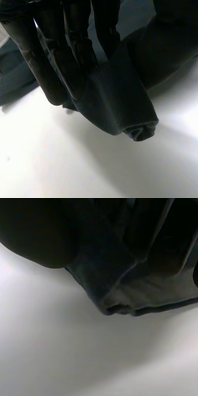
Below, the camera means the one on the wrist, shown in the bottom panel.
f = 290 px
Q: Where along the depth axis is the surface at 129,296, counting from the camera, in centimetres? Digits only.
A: 19.9
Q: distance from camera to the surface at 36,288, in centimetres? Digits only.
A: 18.7
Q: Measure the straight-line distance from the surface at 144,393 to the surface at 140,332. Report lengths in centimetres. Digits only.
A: 3.9
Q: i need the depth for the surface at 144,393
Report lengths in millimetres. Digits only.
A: 177
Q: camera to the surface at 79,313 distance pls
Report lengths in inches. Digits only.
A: 7.4
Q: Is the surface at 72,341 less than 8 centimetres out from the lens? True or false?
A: False
